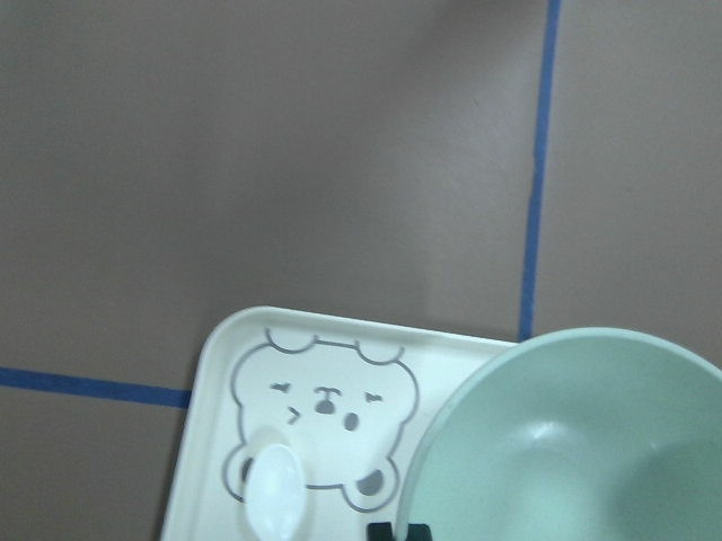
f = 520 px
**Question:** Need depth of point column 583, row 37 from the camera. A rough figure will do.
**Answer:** Looks like 0.40 metres.

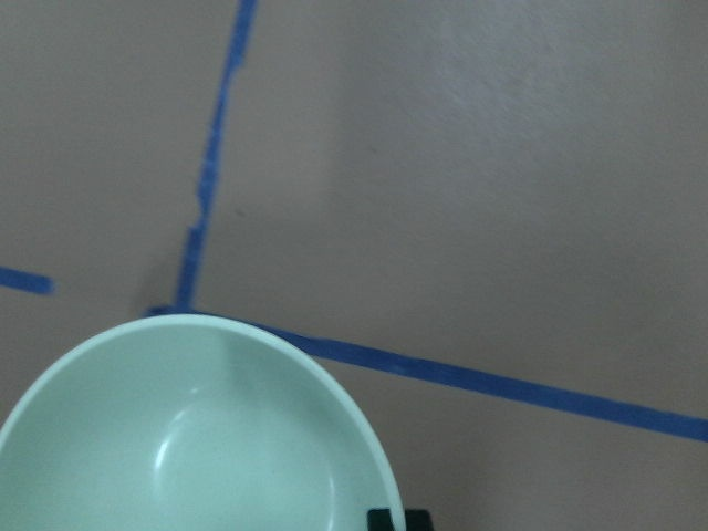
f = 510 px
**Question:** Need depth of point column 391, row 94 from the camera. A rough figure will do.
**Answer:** Looks like 0.26 metres.

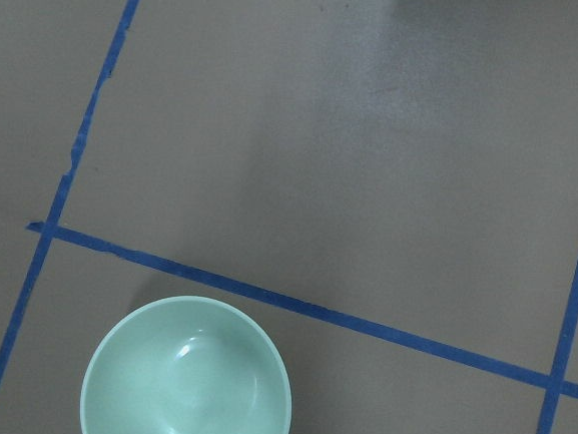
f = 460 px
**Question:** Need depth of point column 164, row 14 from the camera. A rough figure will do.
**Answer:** Looks like 0.38 metres.

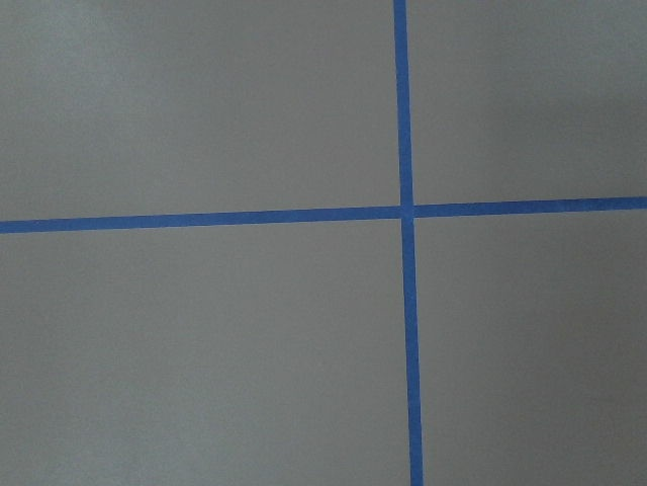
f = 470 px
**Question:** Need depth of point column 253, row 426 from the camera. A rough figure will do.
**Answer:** Looks like 0.38 metres.

